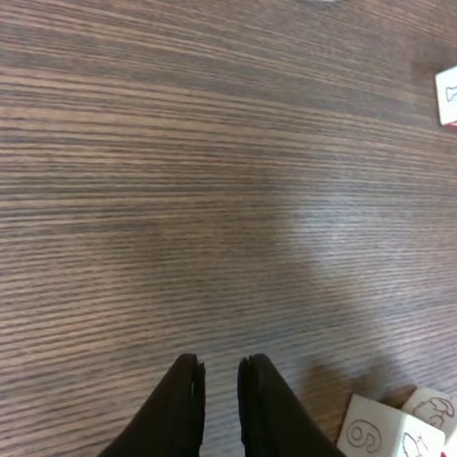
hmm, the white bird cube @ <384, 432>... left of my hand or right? right
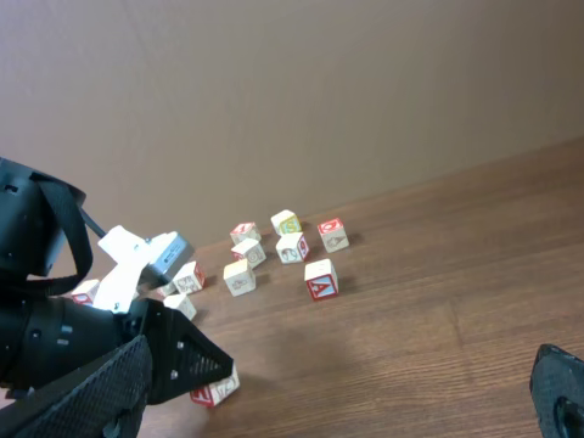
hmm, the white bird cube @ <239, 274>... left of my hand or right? left
